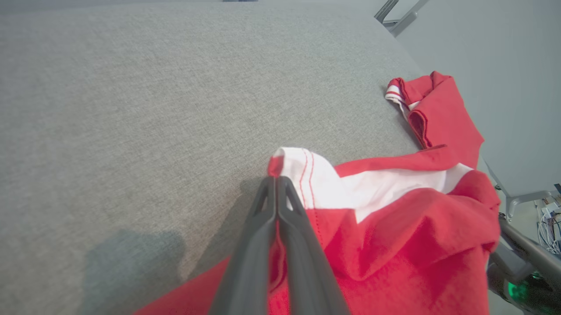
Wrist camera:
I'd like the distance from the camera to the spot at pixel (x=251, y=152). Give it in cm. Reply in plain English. It's roughly 16.6 cm from the lens.
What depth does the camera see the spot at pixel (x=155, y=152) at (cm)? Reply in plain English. I'd say 13.1 cm.
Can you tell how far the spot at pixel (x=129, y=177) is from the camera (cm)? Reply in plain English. It's about 11.8 cm away.
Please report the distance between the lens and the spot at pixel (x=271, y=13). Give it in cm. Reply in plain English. Around 26.6 cm.
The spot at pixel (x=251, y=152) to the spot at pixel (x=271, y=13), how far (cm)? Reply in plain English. Around 20.9 cm, point to point.
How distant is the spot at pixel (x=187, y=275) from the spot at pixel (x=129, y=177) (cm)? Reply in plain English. Approximately 6.2 cm.
